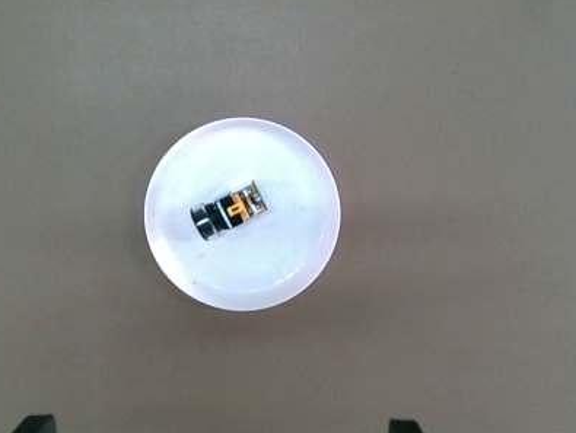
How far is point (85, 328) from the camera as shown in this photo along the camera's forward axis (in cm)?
55.4

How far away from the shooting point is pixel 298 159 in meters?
0.537

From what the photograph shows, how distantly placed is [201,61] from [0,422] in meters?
0.418

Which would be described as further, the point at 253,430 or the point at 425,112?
the point at 253,430

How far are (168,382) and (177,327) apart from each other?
0.061 meters

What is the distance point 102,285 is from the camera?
0.548m

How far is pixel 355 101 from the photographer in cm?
53.8

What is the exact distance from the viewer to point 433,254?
57.0 cm

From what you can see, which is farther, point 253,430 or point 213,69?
point 253,430

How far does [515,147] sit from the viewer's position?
559 mm

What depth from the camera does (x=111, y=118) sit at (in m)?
0.522

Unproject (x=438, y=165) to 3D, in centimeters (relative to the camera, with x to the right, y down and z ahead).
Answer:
(14.5, -4.9, 55.5)

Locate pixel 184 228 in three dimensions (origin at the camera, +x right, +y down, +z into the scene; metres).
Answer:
(-0.100, 0.011, 0.542)

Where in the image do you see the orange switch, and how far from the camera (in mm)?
(229,212), 512 mm

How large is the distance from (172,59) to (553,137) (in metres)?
0.373

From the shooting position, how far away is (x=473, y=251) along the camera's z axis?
1.880 feet

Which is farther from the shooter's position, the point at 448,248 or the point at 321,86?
the point at 448,248

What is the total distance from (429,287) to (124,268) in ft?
1.002
